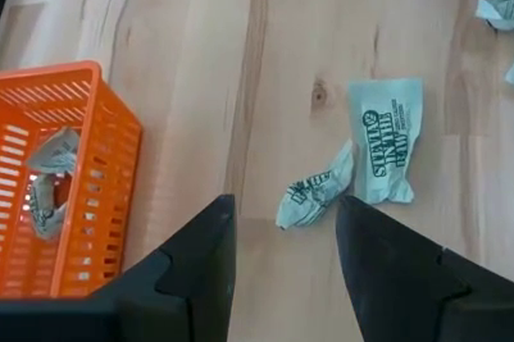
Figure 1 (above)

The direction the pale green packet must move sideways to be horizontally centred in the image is left.
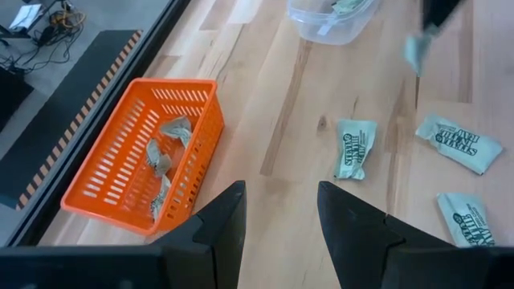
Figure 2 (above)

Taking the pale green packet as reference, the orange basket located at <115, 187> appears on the left side in the photo.
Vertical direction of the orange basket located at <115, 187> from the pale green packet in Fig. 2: down
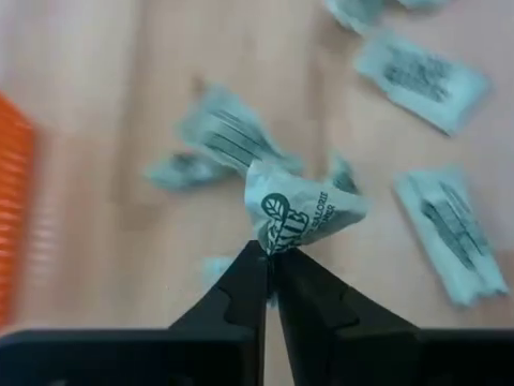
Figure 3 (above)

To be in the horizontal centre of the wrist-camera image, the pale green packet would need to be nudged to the left.
